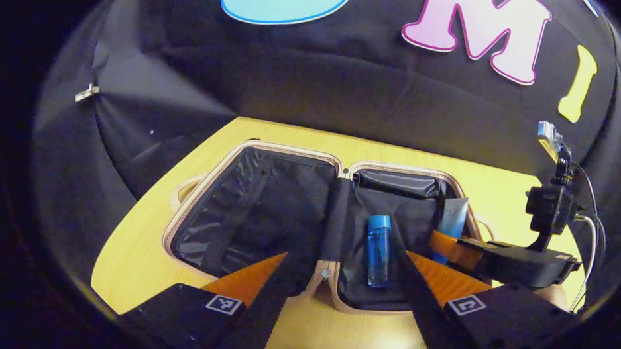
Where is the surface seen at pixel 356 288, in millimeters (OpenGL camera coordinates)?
(53, -179, -251)

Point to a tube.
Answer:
(454, 216)

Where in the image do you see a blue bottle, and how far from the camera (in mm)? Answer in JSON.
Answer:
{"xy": [378, 249], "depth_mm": 293}

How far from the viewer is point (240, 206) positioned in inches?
13.40

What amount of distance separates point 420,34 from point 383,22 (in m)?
0.08

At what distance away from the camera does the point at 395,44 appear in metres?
0.32

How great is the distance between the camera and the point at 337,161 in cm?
41.0

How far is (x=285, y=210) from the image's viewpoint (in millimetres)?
343

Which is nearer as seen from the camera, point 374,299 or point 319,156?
point 374,299

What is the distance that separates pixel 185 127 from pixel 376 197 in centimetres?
63.9

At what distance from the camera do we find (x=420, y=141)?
529 mm

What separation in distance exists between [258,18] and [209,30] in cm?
14.2

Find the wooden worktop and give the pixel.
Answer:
(335, 348)

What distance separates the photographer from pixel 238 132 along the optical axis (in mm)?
621

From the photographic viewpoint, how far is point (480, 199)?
41.7cm

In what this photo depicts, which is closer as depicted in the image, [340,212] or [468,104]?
[340,212]

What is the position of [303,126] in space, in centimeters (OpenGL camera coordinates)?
(-2.5, 16.2, -63.5)

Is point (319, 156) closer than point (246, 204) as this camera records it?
No

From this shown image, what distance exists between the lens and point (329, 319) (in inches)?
8.79

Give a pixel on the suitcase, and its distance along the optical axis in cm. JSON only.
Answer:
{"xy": [242, 209], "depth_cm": 33.7}

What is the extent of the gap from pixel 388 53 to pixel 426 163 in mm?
354
